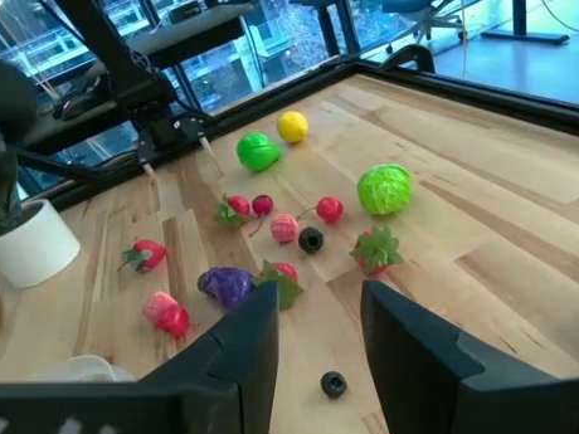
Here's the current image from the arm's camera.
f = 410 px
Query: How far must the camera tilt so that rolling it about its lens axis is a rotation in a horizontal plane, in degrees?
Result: approximately 59 degrees
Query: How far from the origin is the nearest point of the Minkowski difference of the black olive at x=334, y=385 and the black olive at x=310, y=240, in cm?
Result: approximately 13.2 centimetres
